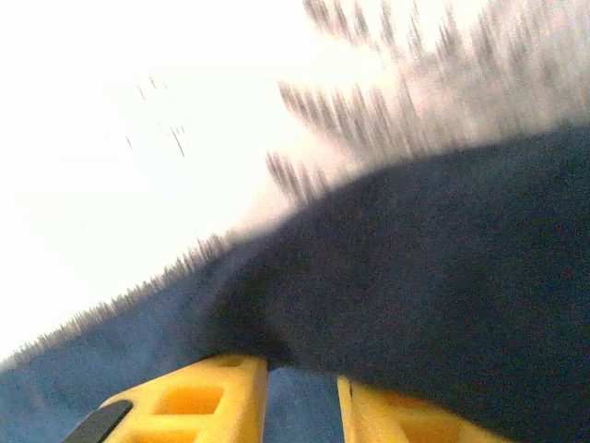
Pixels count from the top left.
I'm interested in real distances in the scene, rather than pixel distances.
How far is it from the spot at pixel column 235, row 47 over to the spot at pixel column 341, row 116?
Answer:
~0.032m
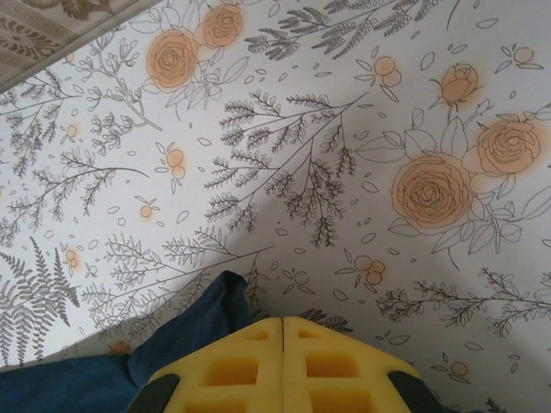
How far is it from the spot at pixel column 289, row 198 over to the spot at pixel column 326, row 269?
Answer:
~0.046m
